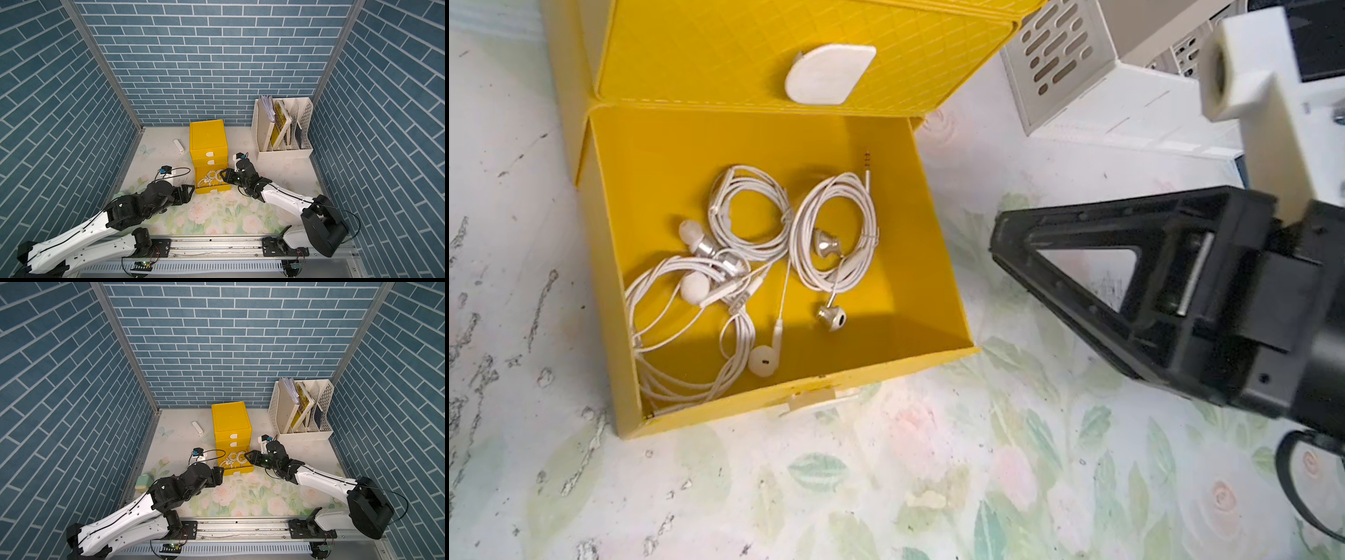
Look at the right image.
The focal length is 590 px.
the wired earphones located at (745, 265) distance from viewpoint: 31.4 centimeters
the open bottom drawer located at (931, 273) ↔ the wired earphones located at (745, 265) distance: 10.9 centimeters
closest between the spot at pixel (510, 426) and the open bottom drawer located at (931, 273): the spot at pixel (510, 426)
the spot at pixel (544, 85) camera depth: 29.8 centimeters
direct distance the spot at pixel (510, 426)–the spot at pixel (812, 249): 17.7 centimeters
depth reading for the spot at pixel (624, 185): 30.0 centimeters
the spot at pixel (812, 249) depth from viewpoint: 34.6 centimeters
